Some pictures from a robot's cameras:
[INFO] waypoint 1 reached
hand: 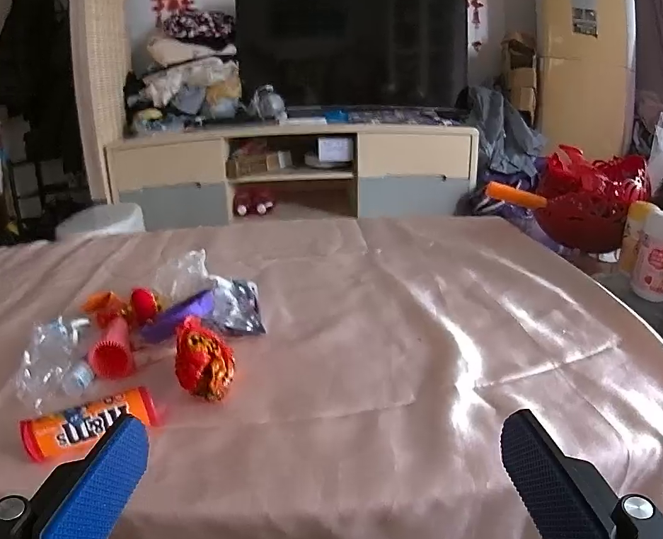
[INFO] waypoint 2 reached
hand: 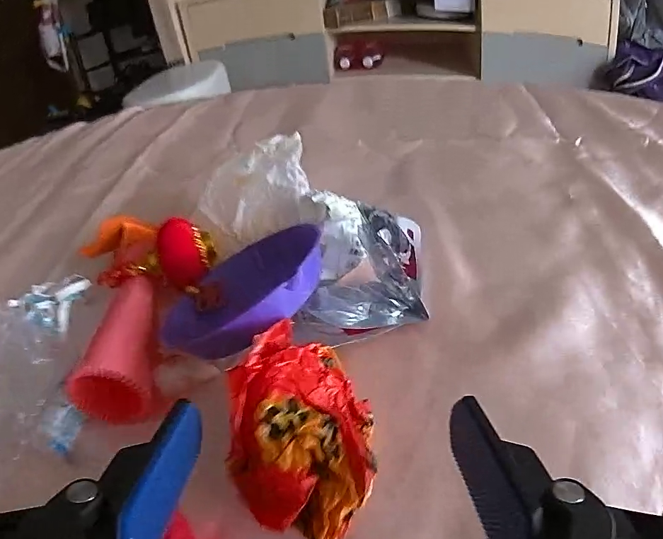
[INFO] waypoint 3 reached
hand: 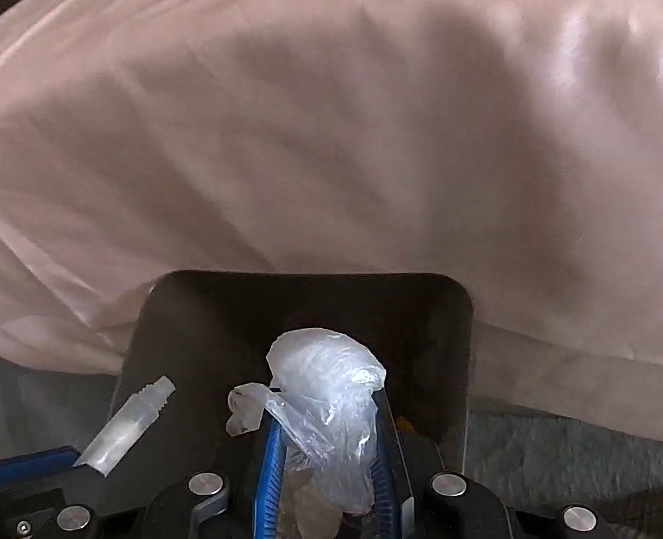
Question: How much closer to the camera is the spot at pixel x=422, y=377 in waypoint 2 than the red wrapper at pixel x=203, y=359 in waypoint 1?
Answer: 114 mm

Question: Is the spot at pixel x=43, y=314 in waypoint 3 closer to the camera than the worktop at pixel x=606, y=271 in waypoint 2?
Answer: No

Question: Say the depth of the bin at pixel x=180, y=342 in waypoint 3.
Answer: About 263 mm

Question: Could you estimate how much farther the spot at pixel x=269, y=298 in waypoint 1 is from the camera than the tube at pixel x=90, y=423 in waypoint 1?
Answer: About 208 mm

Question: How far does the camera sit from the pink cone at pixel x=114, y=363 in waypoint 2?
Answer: About 150 mm

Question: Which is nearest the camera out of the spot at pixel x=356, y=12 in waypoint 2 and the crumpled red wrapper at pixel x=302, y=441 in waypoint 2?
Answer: The crumpled red wrapper at pixel x=302, y=441 in waypoint 2

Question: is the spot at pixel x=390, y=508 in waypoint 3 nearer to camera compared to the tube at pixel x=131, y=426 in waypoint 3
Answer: Yes

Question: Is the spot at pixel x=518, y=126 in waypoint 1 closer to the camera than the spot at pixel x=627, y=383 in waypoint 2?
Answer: No

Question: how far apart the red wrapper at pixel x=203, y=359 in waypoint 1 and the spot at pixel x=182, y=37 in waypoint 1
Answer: About 1867 mm

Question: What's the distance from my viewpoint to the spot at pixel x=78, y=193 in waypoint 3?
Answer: About 184 mm

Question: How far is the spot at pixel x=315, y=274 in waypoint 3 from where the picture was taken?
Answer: About 229 mm

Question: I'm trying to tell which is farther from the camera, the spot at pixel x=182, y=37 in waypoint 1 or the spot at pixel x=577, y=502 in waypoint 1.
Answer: The spot at pixel x=182, y=37 in waypoint 1

